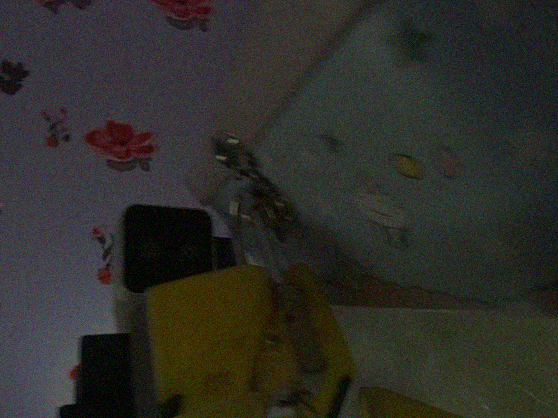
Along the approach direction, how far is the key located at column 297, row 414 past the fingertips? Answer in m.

0.021 m

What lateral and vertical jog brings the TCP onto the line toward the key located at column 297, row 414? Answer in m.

left: 0.003 m, then down: 0.023 m

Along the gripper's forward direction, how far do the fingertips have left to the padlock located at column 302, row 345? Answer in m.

0.014 m

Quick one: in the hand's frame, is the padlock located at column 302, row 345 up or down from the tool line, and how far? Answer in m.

up: 0.006 m

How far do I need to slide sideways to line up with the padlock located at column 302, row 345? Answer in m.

left: 0.002 m

